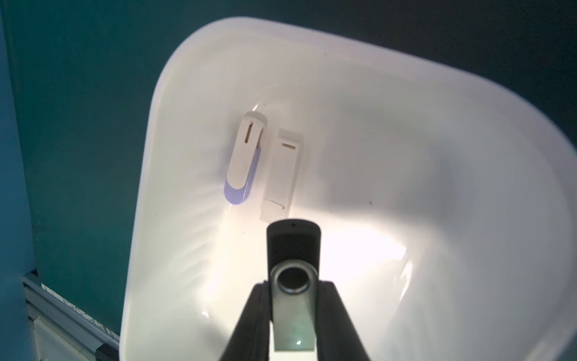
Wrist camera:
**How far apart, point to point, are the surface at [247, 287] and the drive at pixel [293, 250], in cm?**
~11.9 cm

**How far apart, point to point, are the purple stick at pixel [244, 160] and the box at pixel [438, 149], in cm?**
~11.2 cm

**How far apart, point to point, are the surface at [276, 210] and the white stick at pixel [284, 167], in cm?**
~2.9 cm

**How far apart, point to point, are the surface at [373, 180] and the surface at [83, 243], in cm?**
~32.3 cm

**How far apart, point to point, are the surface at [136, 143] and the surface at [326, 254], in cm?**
~18.6 cm

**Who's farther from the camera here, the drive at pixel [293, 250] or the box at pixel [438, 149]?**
the box

